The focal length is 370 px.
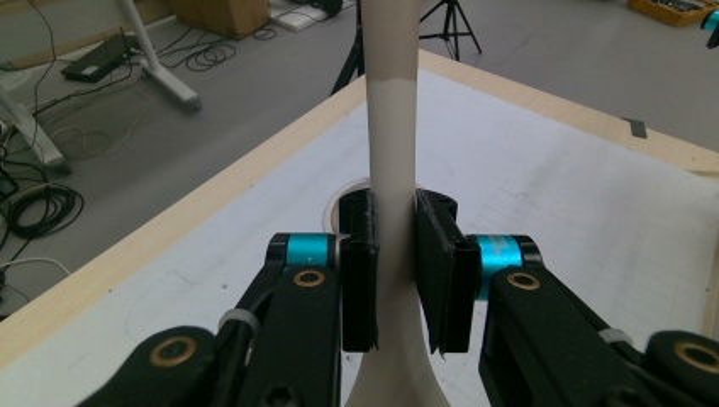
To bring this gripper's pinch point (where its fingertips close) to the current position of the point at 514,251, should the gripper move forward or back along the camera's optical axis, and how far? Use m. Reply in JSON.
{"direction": "back", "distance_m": 0.034}

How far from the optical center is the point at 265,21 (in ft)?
7.397

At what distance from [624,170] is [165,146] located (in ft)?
5.190

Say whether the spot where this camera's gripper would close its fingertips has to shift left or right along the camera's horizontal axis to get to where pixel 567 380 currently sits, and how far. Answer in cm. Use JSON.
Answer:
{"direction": "right", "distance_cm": 1.8}

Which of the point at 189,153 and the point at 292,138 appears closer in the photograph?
the point at 292,138

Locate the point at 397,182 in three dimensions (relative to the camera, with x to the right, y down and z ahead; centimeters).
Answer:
(1.0, -0.6, 9.7)

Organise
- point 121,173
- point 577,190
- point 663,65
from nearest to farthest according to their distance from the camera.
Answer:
point 577,190 → point 121,173 → point 663,65

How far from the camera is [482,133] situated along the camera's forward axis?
0.570 metres

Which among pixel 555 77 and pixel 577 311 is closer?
pixel 577 311

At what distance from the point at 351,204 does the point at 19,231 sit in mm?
1647

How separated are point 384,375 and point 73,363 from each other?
0.377 m

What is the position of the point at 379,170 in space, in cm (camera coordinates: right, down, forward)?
(0.5, -0.9, 9.7)

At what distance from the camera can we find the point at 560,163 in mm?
524

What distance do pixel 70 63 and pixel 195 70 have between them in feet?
2.282

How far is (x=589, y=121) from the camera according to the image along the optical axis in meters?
0.614

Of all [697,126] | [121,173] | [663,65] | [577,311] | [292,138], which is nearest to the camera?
[577,311]

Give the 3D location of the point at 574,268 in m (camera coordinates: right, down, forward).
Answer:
(0.240, 0.073, 0.410)

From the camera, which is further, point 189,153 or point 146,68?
point 146,68

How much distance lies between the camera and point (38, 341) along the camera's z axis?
0.358 metres

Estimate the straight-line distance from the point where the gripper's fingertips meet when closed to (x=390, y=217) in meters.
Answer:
0.015

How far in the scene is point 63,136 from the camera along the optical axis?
1580mm

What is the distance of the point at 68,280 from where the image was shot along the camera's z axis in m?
0.406

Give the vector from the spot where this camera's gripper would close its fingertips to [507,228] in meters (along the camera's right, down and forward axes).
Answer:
(0.171, 0.023, 0.335)

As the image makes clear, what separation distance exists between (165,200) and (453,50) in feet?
5.223

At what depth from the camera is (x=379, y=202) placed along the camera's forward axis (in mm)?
98

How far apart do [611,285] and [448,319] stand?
0.413 m

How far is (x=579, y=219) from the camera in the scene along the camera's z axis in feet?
1.501
